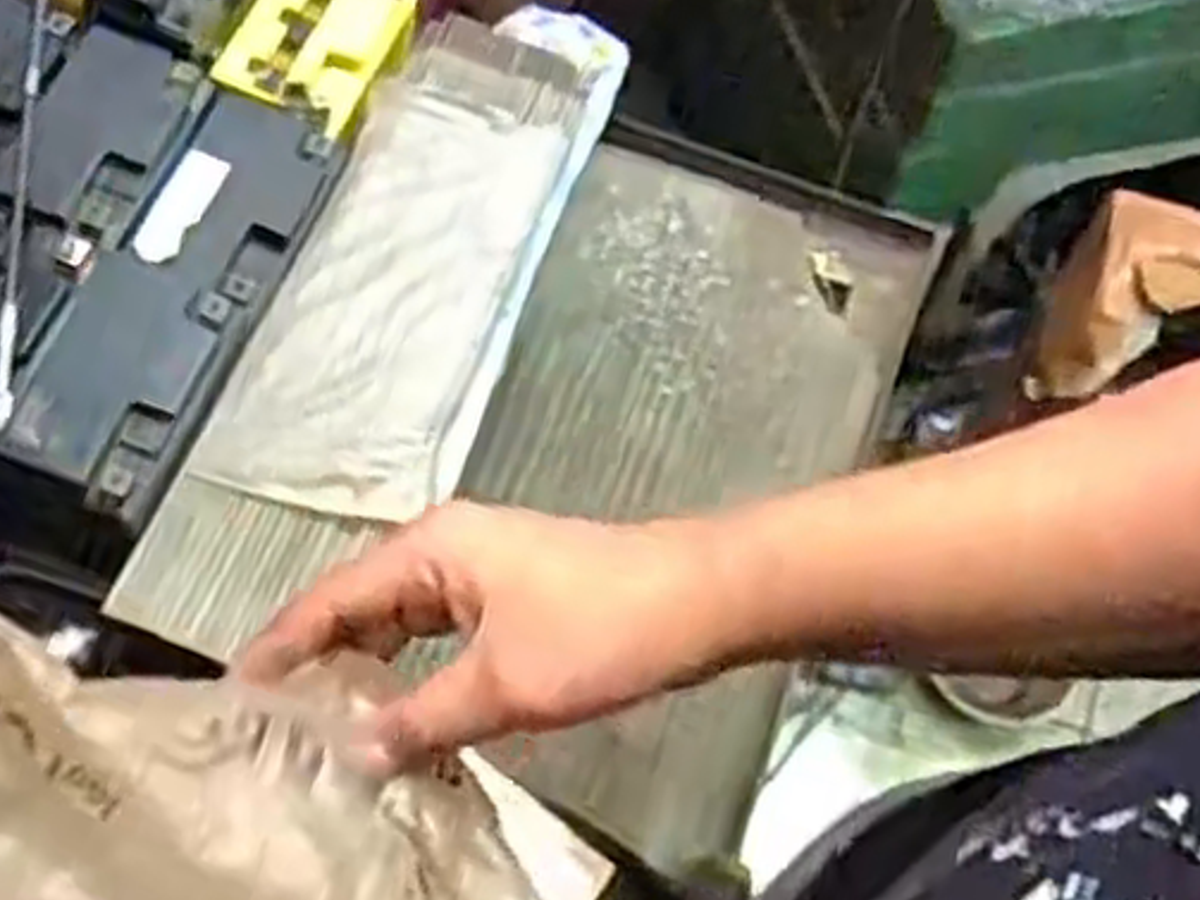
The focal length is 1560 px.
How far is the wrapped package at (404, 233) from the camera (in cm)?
74.4
